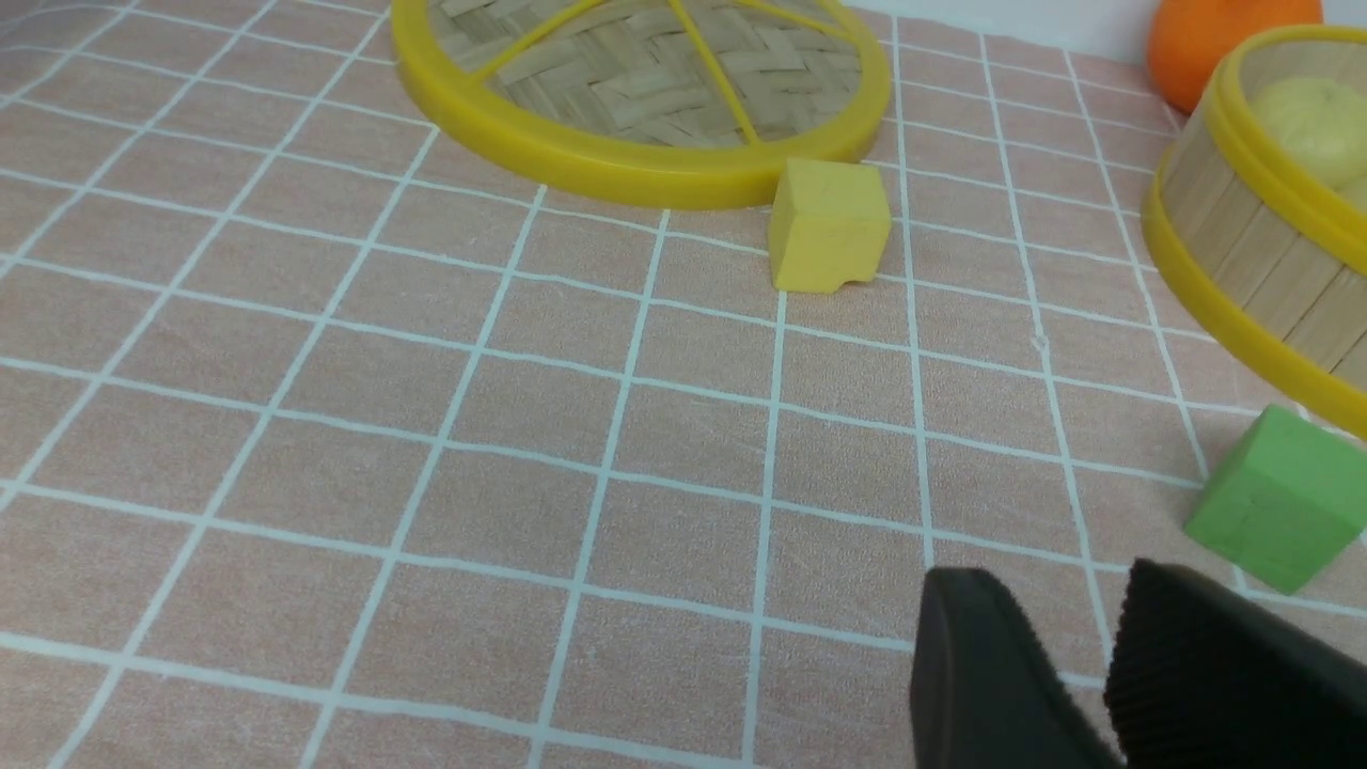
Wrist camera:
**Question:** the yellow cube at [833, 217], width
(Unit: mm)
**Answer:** About 42 mm

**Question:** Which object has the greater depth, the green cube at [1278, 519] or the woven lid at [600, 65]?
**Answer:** The woven lid

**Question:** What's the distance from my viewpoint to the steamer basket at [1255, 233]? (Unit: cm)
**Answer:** About 34.8 cm

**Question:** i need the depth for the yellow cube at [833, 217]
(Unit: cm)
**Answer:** About 32.8 cm

